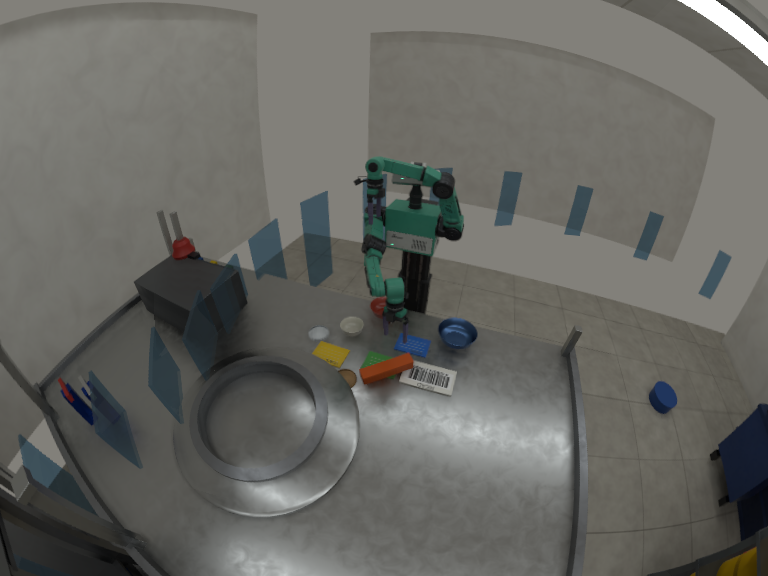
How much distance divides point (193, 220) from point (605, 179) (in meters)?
6.75

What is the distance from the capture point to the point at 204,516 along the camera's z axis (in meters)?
0.62

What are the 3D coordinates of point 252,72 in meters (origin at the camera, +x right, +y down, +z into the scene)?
(-1.821, -2.985, 3.005)

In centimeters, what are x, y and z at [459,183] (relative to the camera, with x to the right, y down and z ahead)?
(148.4, -205.4, 538.8)

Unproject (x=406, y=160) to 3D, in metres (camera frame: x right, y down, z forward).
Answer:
(0.451, -2.555, 5.491)

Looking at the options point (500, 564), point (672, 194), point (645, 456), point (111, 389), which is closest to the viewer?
point (500, 564)

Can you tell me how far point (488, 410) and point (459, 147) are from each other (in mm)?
5149

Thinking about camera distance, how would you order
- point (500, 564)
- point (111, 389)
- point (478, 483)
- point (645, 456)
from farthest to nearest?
point (645, 456), point (111, 389), point (478, 483), point (500, 564)

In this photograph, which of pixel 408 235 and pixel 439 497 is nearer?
pixel 439 497

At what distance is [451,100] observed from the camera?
14.840 feet

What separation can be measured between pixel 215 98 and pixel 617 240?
7.31 m

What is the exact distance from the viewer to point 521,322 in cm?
272.8

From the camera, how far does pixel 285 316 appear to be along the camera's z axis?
1458 millimetres

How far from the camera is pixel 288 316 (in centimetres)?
145.9

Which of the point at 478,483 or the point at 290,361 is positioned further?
the point at 290,361

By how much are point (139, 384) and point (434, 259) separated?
10.942ft

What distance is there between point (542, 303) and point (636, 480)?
7.033 ft

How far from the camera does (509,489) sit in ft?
2.50

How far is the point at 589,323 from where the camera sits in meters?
2.71

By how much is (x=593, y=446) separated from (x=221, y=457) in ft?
7.70

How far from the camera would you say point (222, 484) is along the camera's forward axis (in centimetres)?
71.2

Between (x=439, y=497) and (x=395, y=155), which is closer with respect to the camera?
(x=439, y=497)

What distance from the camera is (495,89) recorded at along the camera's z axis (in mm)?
4127
